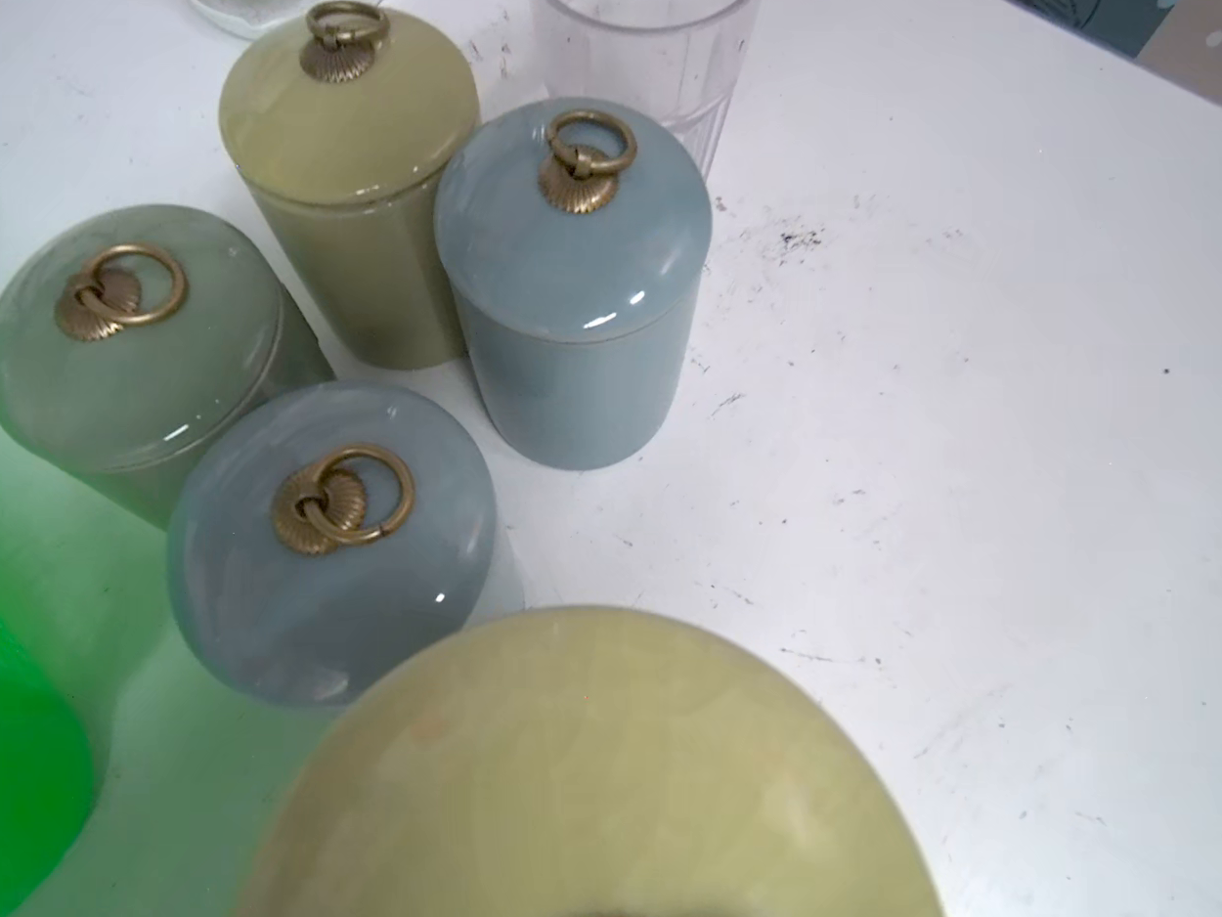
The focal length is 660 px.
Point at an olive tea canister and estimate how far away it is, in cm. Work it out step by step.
Location: (592, 834)
Edge pixels: (249, 874), (930, 874)
Size in the image = 930 − 249 = 681 px
Physical size ≈ 7.4 cm
Depth = focal length × physical size ÷ size in the image = 660 × 7.4 ÷ 681 = 7.2 cm
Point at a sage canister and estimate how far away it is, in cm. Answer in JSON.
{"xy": [129, 346], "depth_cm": 16.7}
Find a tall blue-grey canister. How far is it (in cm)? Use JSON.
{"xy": [572, 295], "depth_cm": 17.6}
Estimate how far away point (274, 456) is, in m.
0.157
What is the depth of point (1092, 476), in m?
0.253
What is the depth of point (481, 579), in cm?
15.7
